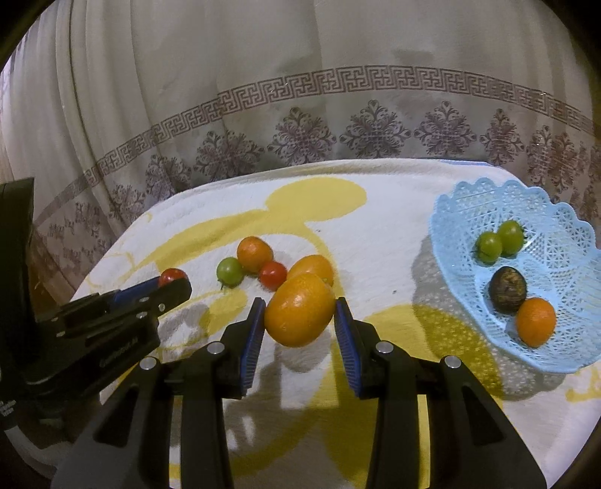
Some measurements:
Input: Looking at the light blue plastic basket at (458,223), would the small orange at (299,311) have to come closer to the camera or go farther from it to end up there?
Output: farther
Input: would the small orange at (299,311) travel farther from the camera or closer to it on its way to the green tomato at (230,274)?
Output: farther
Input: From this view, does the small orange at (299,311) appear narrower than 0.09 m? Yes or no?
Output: Yes.
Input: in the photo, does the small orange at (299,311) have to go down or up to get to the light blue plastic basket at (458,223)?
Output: up
